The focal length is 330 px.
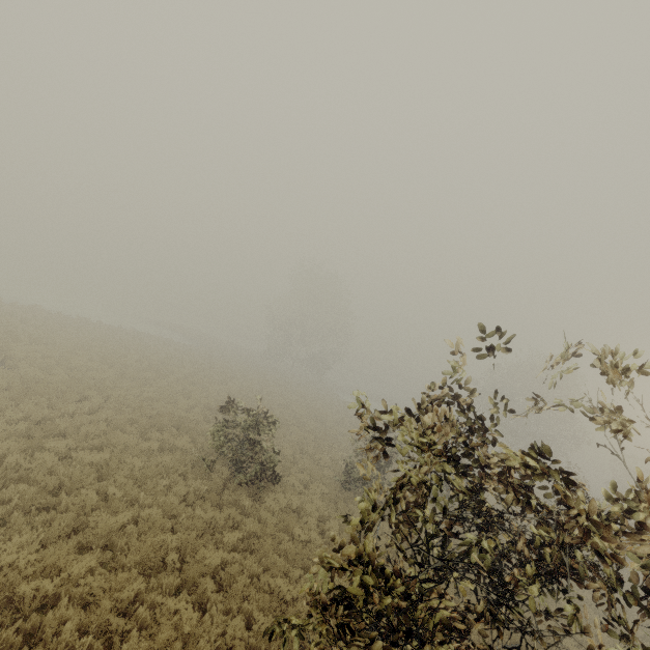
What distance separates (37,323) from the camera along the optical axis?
22.3m

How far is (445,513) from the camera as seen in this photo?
314cm

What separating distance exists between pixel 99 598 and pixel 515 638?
10.6m

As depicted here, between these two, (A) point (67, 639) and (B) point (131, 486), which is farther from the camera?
(B) point (131, 486)

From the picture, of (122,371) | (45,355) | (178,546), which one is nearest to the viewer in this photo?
(178,546)

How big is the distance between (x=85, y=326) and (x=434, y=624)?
106 ft

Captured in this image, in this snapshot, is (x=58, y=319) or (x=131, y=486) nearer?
(x=131, y=486)

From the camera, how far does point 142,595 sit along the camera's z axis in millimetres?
6487

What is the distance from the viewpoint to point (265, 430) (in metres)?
12.5

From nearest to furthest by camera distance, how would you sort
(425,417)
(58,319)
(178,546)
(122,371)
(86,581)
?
(425,417) < (86,581) < (178,546) < (122,371) < (58,319)

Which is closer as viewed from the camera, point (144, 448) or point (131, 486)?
point (131, 486)

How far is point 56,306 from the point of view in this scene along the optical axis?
3493cm

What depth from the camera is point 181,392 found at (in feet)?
68.1

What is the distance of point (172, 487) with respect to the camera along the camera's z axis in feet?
34.4

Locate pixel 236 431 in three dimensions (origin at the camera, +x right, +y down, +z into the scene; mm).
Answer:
(-3210, 3895, 12044)

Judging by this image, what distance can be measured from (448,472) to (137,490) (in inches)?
375

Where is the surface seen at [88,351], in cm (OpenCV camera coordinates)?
(-1507, 175, 2101)

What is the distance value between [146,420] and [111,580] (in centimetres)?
892
